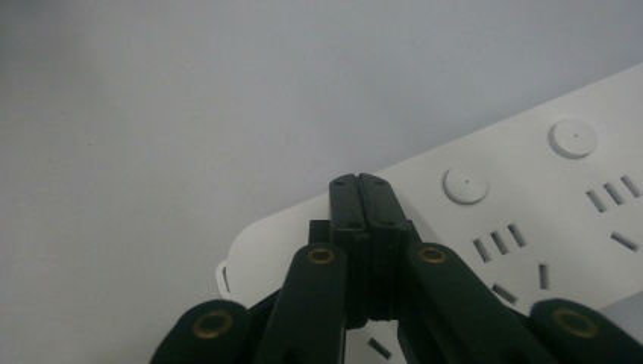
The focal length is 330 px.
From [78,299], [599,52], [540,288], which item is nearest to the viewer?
[540,288]

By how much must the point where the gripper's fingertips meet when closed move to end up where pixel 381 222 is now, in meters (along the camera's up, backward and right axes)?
(-0.003, 0.037, 0.005)

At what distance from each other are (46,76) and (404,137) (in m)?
0.207

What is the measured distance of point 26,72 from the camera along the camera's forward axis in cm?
19.3

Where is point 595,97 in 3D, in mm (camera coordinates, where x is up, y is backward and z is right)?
(31, -123, 103)

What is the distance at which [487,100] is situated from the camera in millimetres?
162

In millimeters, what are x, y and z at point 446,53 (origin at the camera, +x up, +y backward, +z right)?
(68, -173, 66)

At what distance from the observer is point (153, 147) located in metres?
0.169

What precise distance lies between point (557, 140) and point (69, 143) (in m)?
0.226

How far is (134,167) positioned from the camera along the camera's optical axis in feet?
0.543

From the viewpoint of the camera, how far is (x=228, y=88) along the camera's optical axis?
6.97 inches

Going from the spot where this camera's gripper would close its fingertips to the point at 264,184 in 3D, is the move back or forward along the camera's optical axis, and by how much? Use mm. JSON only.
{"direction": "forward", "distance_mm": 44}

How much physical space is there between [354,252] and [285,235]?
0.146 feet

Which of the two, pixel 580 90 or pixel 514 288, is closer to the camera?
pixel 514 288

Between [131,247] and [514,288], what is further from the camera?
[131,247]

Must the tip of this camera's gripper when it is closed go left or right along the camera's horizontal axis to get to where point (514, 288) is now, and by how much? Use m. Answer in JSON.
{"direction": "right", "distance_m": 0.052}

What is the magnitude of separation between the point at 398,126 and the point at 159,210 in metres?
0.121

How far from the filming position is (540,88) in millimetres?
162

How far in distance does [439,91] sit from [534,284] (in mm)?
101

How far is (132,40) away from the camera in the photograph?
0.195 meters

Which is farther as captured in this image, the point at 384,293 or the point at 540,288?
the point at 540,288

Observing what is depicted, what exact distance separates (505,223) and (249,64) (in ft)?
0.482

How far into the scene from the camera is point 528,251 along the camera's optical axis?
0.106 metres

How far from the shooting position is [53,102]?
0.184m

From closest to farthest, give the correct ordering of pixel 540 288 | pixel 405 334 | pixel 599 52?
pixel 405 334 < pixel 540 288 < pixel 599 52

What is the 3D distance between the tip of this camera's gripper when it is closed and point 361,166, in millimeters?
47

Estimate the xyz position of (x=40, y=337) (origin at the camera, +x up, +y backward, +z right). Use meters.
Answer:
(-0.067, -0.141, -0.121)
